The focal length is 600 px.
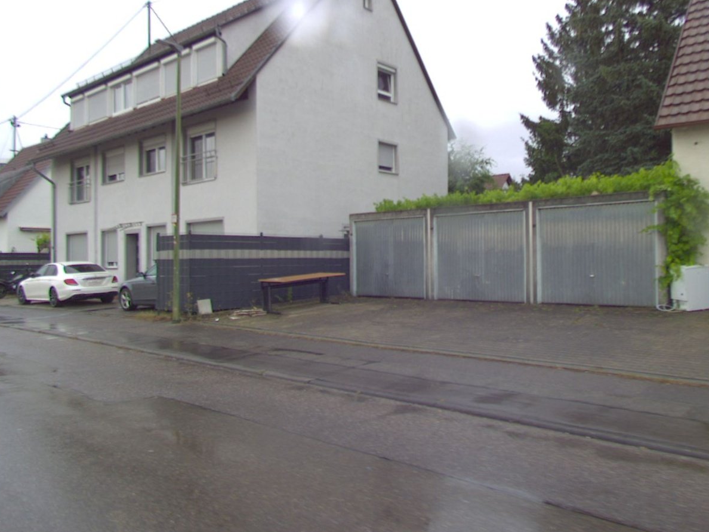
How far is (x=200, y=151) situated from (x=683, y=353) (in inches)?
668

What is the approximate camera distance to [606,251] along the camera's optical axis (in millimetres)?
12256

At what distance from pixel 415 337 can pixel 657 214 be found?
5582 millimetres

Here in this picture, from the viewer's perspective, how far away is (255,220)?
59.0 feet

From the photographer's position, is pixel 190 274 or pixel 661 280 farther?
pixel 190 274

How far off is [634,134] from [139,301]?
56.3ft

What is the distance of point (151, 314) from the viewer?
1544 cm

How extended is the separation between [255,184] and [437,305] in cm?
687

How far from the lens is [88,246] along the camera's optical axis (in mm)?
26162

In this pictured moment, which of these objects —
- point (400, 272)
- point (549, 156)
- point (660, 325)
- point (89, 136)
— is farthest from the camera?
point (549, 156)

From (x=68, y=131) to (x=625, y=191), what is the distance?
25.3 m

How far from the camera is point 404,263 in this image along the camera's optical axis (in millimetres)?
16247

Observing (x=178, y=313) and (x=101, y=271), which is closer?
(x=178, y=313)

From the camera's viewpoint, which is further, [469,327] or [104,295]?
[104,295]

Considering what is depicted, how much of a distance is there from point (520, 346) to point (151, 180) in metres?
17.2

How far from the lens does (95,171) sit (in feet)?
84.5

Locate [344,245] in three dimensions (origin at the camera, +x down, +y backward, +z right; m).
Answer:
(-0.60, -17.51, -0.27)

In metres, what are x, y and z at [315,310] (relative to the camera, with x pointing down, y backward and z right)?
(1.06, -14.85, -0.93)

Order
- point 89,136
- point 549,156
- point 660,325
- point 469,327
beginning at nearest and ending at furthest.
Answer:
point 660,325, point 469,327, point 89,136, point 549,156

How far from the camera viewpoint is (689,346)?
805cm

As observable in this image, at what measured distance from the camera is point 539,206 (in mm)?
13245

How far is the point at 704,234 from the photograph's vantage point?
1133cm

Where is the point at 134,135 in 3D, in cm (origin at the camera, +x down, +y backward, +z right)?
(-480, -2326, -823)
